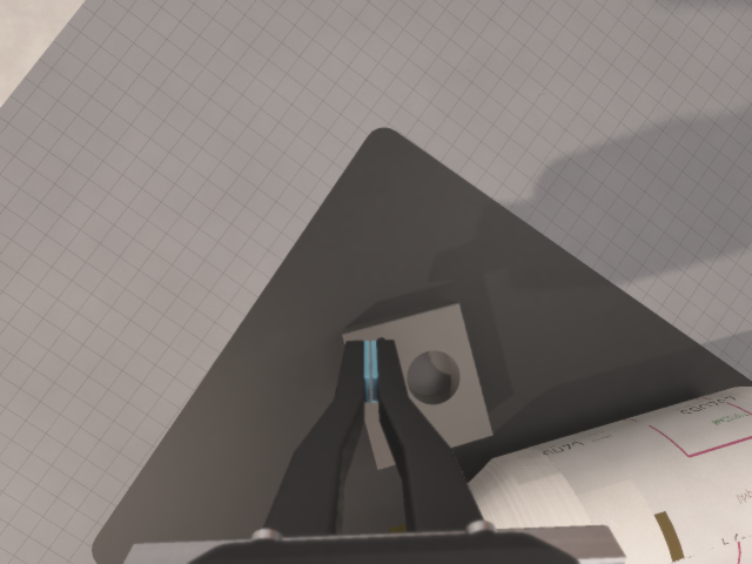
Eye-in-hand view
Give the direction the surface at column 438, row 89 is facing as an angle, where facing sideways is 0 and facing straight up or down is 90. 90 degrees.
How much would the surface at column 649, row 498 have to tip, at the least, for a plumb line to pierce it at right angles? 37 degrees.
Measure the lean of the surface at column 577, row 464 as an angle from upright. 18 degrees.
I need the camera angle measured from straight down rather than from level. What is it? 4 degrees.
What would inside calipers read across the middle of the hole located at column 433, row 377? 1.0 in.
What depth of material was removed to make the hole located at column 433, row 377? 0.5 in.
